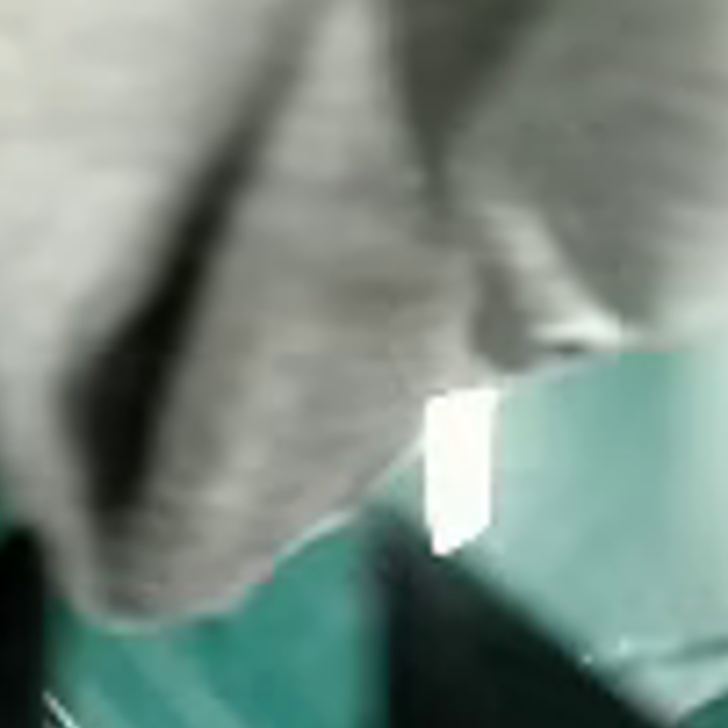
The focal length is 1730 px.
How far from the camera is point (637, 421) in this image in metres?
0.259

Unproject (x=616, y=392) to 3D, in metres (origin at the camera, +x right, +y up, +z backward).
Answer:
(0.036, -0.004, -0.252)

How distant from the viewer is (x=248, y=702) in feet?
0.758

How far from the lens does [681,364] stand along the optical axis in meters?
0.259

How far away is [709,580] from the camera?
30.0 cm

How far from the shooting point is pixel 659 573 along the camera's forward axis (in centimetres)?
28.7

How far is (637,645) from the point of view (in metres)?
0.294

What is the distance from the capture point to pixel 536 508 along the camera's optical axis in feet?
0.832

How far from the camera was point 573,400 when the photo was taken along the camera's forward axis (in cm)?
24.5

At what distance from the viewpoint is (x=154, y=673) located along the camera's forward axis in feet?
0.707

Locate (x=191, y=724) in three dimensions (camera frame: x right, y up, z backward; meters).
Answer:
(-0.022, -0.047, -0.225)
